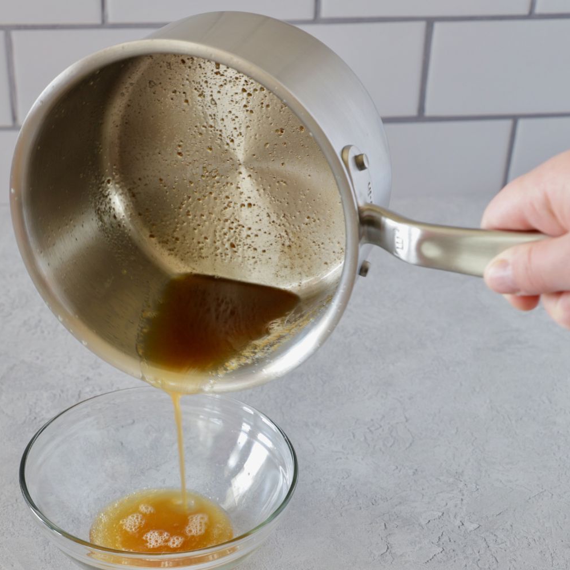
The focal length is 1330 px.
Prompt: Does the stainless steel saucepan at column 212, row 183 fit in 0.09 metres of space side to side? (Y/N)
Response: N

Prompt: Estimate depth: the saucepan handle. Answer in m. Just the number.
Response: 0.585

